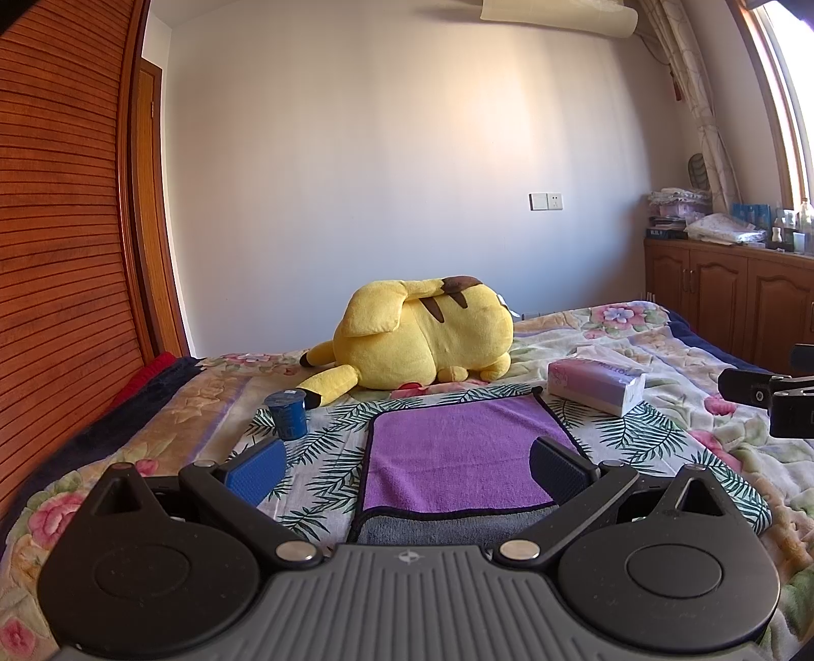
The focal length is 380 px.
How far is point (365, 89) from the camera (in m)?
1.51
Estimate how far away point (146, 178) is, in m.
1.41
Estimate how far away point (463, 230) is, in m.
1.73
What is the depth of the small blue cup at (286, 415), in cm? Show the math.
True size ≈ 5.8 cm
Endpoints: (269, 415), (306, 415)
Apparent size = 306 − 269 = 37 px
Depth = focal length × true size ÷ apparent size = 380 × 5.8 ÷ 37 = 59.6 cm
